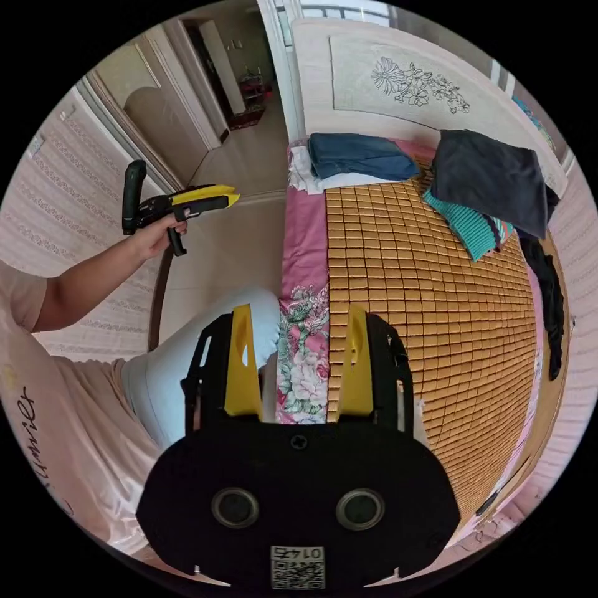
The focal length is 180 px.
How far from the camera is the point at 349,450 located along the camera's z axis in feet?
0.135

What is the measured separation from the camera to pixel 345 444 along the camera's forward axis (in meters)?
0.043

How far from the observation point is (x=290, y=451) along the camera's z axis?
0.135 ft

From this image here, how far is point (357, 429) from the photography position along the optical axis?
46 millimetres
